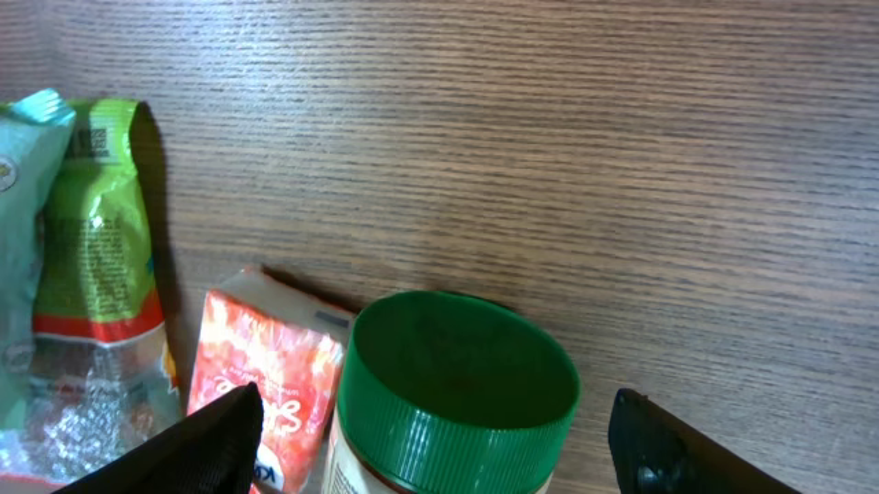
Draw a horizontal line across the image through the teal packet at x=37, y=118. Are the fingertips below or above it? Below
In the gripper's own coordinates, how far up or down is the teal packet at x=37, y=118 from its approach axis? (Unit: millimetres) 48 mm up
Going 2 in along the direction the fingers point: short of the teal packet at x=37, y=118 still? Yes
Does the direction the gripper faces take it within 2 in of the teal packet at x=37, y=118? No
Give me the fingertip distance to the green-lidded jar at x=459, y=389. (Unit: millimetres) About 12 mm
